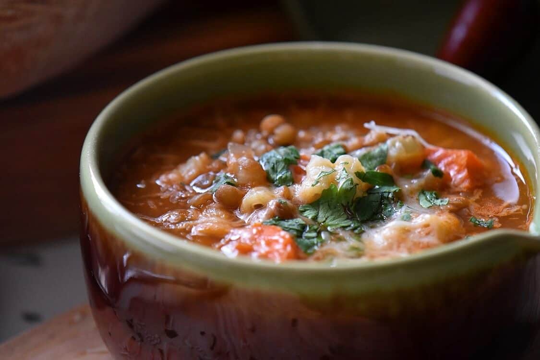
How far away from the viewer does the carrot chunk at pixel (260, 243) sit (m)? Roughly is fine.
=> ~0.25 metres.
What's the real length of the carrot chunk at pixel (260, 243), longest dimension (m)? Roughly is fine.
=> ~0.02 metres.
